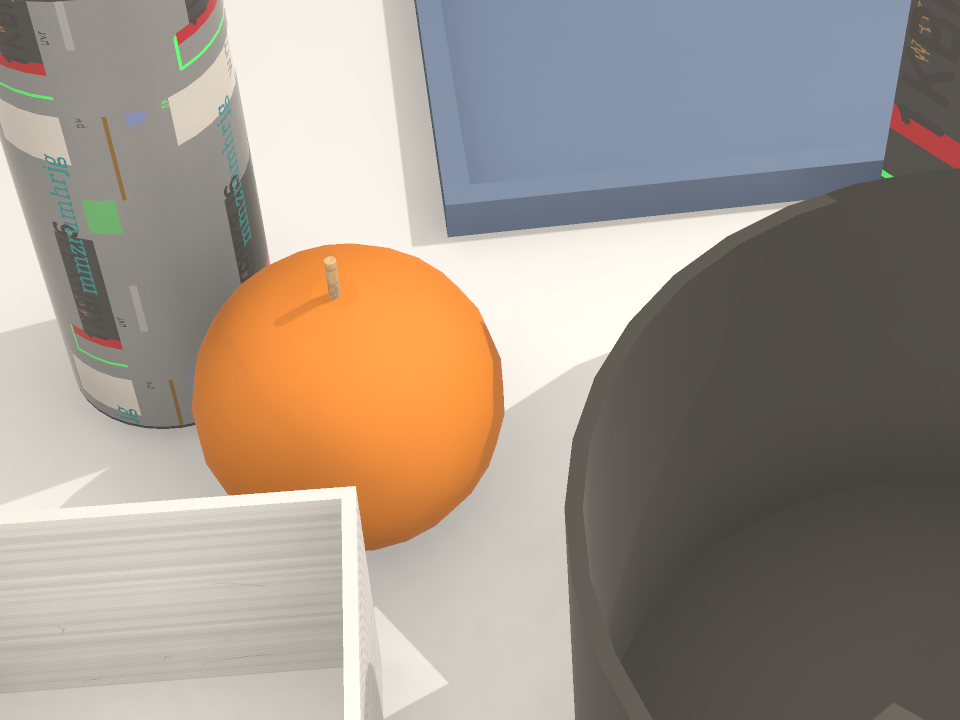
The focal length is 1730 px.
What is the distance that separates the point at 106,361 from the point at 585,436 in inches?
6.06

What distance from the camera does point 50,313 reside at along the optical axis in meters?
0.46

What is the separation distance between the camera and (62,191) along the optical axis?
367 mm

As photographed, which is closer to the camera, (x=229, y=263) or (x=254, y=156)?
(x=229, y=263)

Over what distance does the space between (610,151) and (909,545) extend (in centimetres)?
15.2

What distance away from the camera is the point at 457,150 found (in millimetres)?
476

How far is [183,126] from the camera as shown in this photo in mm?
361

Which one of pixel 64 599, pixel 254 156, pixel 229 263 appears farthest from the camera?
pixel 254 156

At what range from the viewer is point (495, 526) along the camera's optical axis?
40.2 cm

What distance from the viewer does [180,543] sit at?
33.9 centimetres

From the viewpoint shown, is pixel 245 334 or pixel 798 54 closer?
pixel 245 334

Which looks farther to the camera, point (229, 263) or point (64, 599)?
point (229, 263)

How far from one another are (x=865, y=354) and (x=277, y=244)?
174 mm

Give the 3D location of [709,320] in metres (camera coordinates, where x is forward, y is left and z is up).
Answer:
(0.333, -0.044, 0.008)

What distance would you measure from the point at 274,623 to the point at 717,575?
0.325 ft

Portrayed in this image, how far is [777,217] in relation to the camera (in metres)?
0.33

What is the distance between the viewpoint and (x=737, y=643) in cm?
37.3

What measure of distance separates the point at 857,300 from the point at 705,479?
50 millimetres

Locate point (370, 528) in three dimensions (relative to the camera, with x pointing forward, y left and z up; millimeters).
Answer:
(368, 23, -36)

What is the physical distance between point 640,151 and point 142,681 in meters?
0.21

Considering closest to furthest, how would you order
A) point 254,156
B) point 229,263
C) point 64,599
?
point 64,599 → point 229,263 → point 254,156

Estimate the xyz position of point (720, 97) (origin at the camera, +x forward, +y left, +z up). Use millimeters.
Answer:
(501, -69, 76)

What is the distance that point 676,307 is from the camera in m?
0.32
